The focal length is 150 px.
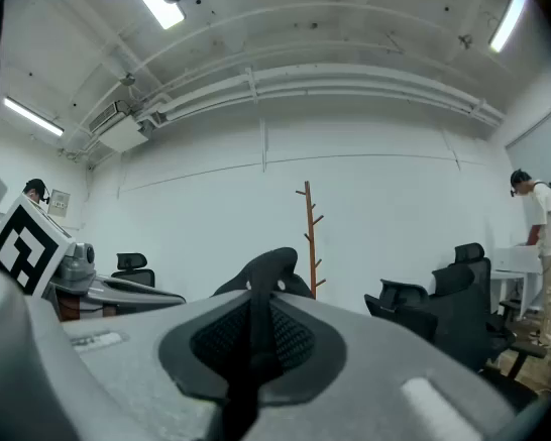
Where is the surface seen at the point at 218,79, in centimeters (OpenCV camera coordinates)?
(-57.2, -151.1, 117.9)

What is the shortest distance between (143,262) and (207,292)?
2.286 ft

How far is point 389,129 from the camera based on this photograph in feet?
4.460

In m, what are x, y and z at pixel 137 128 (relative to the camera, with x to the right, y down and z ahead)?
(-1.819, -1.228, 1.352)

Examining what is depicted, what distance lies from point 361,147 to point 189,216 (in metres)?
1.938

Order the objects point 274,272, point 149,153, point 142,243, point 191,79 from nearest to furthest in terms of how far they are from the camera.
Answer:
point 274,272, point 191,79, point 142,243, point 149,153

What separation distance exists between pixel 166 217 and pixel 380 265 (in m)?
2.239

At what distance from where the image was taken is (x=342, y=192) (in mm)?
1315

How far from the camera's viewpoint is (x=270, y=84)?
3.750 feet

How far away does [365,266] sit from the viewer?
3.865 ft

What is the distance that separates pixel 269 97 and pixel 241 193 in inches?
39.77

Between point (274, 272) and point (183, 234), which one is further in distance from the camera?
point (183, 234)

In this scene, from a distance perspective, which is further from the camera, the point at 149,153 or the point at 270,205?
the point at 149,153

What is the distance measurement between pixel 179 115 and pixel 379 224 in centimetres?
230.4

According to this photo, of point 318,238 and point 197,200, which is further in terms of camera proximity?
point 197,200

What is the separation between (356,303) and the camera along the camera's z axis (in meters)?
1.131

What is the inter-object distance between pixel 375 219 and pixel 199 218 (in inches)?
66.17

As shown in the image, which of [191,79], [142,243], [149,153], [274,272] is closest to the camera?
[274,272]

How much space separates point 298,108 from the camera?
5.103ft

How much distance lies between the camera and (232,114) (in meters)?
1.667

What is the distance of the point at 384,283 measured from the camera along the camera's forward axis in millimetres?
798

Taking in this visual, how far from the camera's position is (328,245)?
1.255 m

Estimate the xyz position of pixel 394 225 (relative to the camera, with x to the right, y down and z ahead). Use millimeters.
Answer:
(1053, 55, 1198)
